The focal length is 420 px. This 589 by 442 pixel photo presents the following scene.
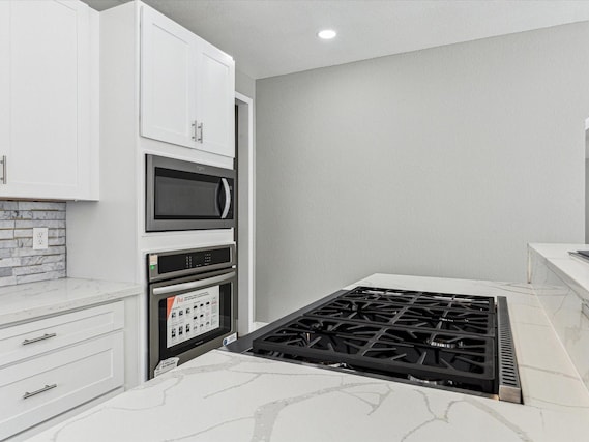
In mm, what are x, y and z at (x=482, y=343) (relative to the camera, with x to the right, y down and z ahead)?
(409, 265, 901)

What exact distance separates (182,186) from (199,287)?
579 millimetres

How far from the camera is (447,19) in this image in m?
2.74

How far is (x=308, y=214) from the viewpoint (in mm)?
3722

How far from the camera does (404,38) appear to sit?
305 cm

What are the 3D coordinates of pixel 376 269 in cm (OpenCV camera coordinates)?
(67, 40, 343)

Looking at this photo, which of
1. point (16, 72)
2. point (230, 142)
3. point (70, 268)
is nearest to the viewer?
point (16, 72)

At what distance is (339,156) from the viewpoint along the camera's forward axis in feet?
11.8

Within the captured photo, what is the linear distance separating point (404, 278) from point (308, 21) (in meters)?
1.84

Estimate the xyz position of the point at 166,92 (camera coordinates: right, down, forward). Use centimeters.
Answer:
(-68, -68, 226)

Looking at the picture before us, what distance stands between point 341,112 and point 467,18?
1.19 metres

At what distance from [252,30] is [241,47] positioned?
308 millimetres

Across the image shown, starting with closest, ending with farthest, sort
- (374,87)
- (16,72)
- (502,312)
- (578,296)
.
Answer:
(578,296)
(502,312)
(16,72)
(374,87)

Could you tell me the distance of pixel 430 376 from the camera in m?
0.73

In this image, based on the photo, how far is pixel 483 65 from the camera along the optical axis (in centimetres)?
302

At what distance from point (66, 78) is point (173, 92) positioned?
503mm

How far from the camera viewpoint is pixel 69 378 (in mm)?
1745

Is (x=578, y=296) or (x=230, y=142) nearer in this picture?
(x=578, y=296)

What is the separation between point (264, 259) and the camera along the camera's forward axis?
394 cm

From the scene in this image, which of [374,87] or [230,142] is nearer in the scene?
[230,142]

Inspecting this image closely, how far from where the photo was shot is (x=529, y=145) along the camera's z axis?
2886 millimetres

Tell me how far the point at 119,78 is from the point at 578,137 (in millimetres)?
2823
